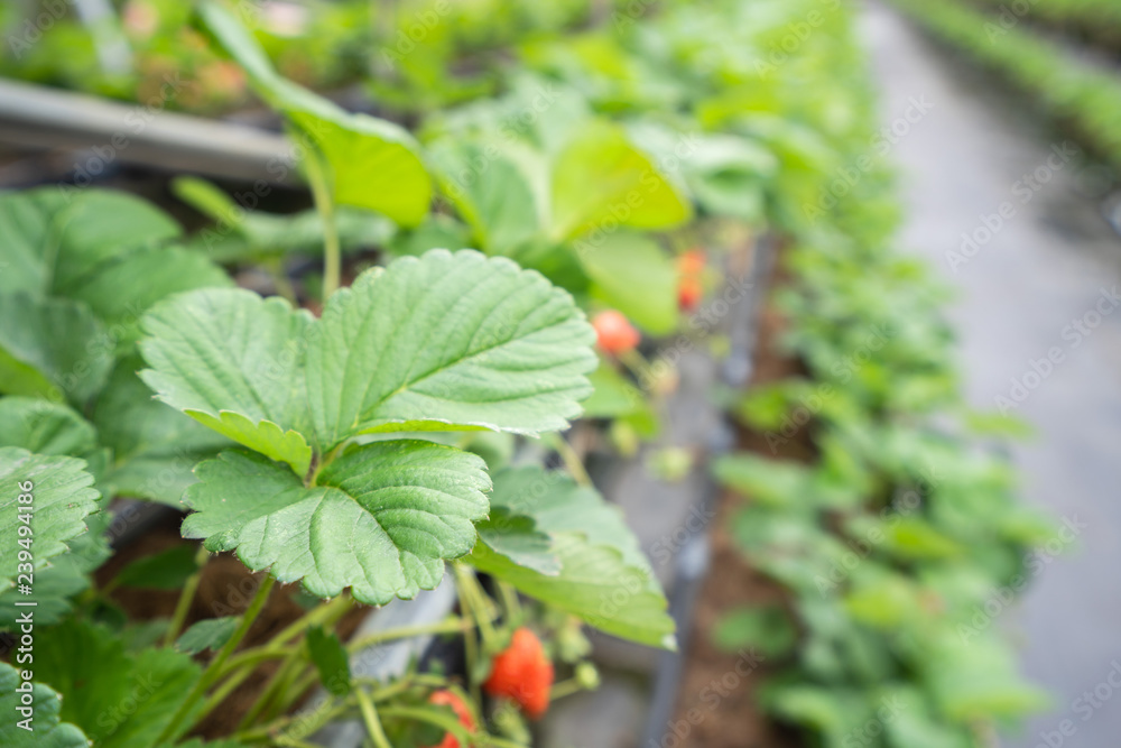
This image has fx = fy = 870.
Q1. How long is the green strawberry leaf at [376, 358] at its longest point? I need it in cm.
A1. 11.7 centimeters.

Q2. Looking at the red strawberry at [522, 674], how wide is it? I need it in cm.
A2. 3.0 centimeters.

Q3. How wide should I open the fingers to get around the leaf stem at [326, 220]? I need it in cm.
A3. 0.5 centimeters.

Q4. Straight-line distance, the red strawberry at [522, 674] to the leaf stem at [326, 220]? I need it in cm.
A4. 19.7 centimeters.

